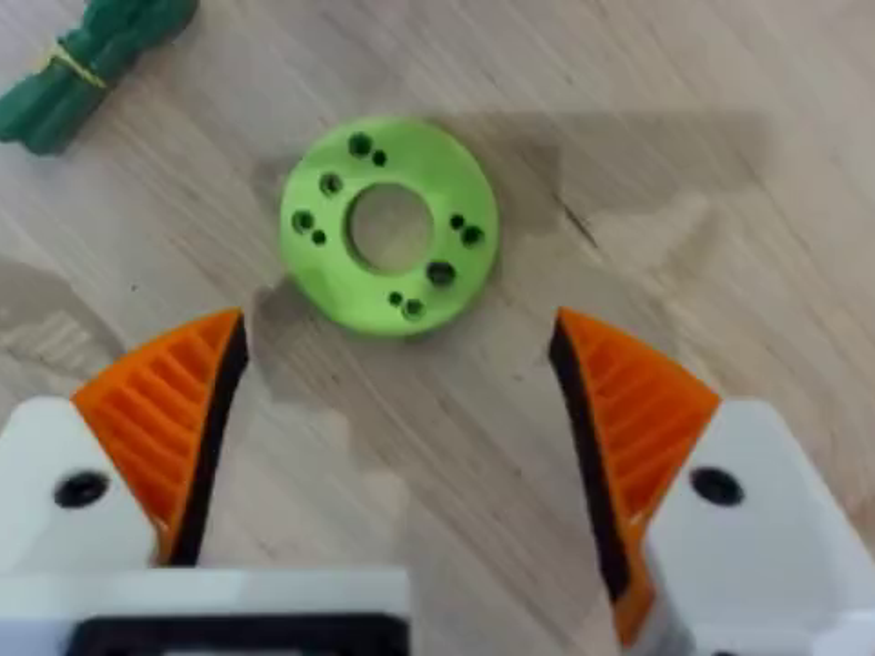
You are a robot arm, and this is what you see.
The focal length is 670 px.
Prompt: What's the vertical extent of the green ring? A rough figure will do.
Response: Its top is 23 mm up.

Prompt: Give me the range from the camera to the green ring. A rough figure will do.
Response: It's roughly 267 mm from the lens.

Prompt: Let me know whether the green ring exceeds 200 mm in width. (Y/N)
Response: N

